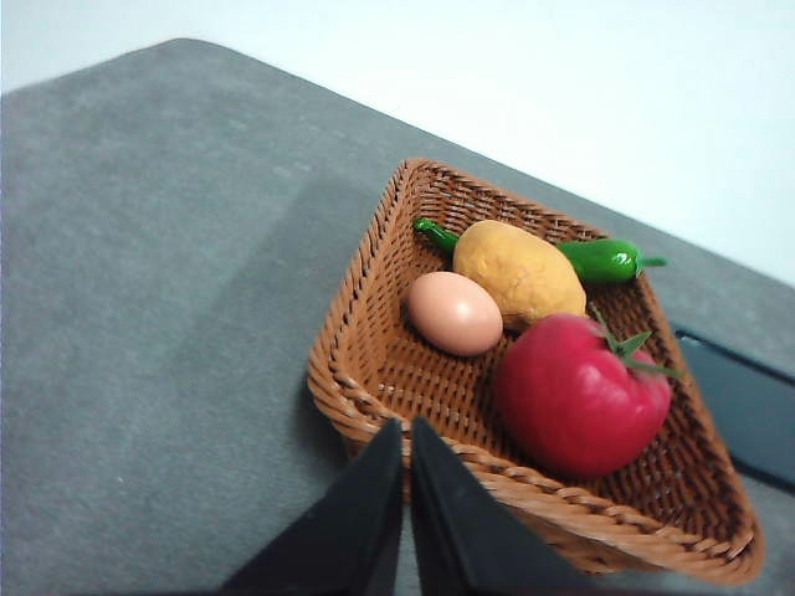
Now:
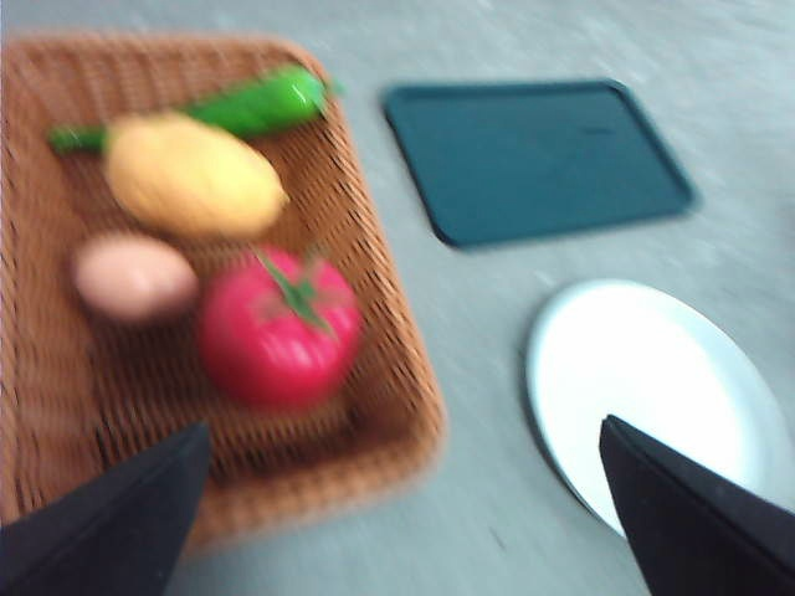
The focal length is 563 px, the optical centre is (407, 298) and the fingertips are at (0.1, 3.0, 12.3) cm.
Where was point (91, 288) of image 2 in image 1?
[416, 301]
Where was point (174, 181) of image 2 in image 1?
[515, 255]
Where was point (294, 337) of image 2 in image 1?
[616, 373]
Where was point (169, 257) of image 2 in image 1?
[490, 302]
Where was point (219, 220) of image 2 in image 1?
[536, 299]
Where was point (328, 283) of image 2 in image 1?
[645, 360]
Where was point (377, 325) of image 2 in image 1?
[672, 432]
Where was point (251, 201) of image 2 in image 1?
[568, 296]
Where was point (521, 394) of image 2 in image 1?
out of view
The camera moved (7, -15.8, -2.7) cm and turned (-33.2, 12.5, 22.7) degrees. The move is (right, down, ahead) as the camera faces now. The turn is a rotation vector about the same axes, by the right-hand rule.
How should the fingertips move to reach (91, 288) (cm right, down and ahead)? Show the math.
Match in image 1: (416, 301)
Lens distortion: small
With the camera's turn undone = (416, 301) rotated by (33.2, -12.5, -22.7) degrees = (206, -38)
Shift in y = -38 - 288 = -326 px
Pixels from centre = -38 - 298 = -336 px
Depth = (focal length * move down - pixels from centre * move ahead) / shift = (563 * (-15.8) - (-336) * (-2.7)) / (-326) = (-8895.4 - 907.2) / (-326) = -9802.6 / (-326) = 30.1 cm
Right of the camera ≈ -16.7 cm
Down from the camera ≈ -0.5 cm
From the fingertips = (right, down, depth) - fingertips = (-16.7, -0.5, 30.1) - (0.1, 3.0, 12.3) = (-16.8, -3.5, 17.8) cm
Between the fingers? no
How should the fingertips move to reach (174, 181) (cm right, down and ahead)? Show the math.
Match in image 1: (515, 255)
Lens distortion: small
With the camera's turn undone = (515, 255) rotated by (33.2, -12.5, -22.7) degrees = (294, -148)
Shift in y = -148 - 181 = -329 px
Pixels from centre = -148 - 298 = -446 px
Depth = (focal length * move down - pixels from centre * move ahead) / shift = (563 * (-15.8) - (-446) * (-2.7)) / (-329) = (-8895.4 - 1204.2) / (-329) = -10099.6 / (-329) = 30.7 cm
Right of the camera = (x - centre x) * depth / focal length = (174 - 407) * 30.7 / 563 = -12.7 cm
Down from the camera = (y - centre y) * depth / focal length = (181 - 298) * 30.7 / 563 = -6.4 cm
From the fingertips = (right, down, depth) - fingertips = (-12.7, -6.4, 30.7) - (0.1, 3.0, 12.3) = (-12.8, -9.4, 18.4) cm
Between the fingers? no
